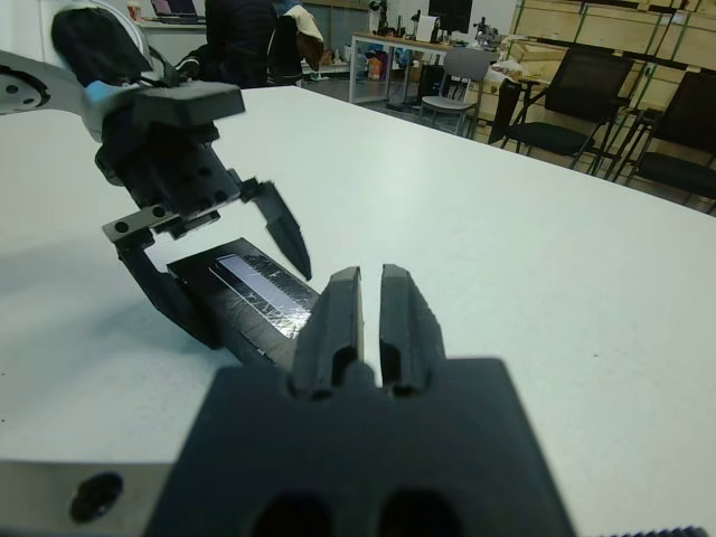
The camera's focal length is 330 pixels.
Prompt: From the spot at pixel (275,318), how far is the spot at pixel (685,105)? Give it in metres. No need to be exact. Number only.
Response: 2.57

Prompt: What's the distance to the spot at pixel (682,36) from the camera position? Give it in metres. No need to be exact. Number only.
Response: 1.83

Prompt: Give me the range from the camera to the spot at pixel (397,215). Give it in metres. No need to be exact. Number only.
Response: 0.36

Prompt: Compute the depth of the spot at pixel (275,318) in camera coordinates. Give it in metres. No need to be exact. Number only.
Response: 0.18

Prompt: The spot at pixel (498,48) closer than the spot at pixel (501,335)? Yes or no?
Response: No.

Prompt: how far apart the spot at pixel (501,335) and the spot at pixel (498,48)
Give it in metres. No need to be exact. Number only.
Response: 3.71

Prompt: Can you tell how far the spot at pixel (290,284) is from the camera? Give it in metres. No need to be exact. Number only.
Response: 0.20

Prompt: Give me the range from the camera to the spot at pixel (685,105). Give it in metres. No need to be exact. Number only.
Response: 1.74

